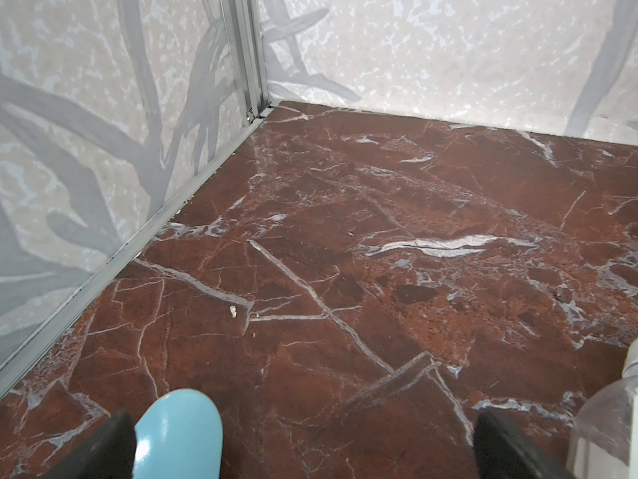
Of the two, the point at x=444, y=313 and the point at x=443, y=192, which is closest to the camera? The point at x=444, y=313, by the look of it.
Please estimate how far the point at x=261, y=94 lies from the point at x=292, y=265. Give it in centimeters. roughly 30.6 cm
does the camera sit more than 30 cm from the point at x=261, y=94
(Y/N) Y
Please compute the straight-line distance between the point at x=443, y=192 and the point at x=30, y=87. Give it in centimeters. They're about 33.0 cm apart.
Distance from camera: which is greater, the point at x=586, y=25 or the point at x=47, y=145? The point at x=586, y=25 is further away.
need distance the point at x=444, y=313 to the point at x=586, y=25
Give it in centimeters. 31.2 cm or so.
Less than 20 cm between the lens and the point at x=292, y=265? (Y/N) N
